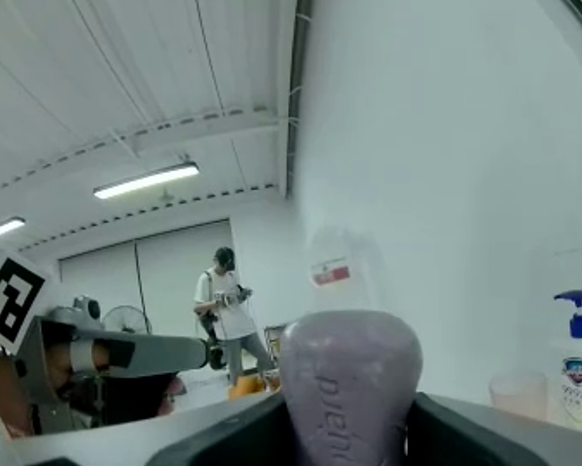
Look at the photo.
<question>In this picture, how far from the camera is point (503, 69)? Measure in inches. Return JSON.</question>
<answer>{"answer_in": 12.6}</answer>
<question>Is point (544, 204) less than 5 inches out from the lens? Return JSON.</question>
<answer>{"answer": false}</answer>
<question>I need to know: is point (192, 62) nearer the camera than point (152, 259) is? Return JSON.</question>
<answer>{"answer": true}</answer>
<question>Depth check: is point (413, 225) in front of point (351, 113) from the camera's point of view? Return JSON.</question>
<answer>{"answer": true}</answer>
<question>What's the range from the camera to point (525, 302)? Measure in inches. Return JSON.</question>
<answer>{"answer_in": 13.1}</answer>
